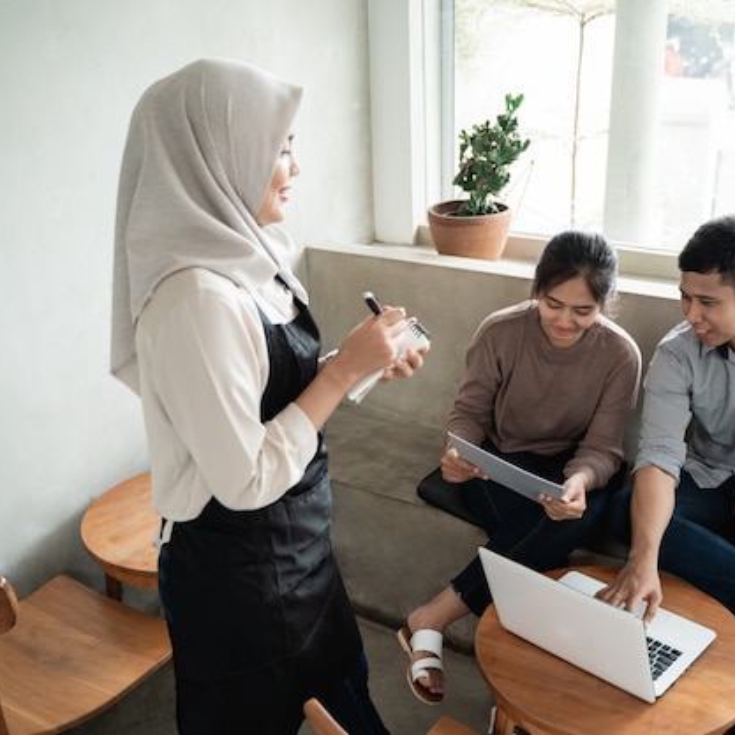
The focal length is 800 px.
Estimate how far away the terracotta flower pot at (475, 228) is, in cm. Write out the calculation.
Endpoints: (427, 222), (511, 222)
Actual size ≈ 29.0 cm
Size in the image = 511 − 427 = 84 px
Distance from the camera = focal length × actual size ÷ size in the image = 800 × 29.0 ÷ 84 = 276.2 cm
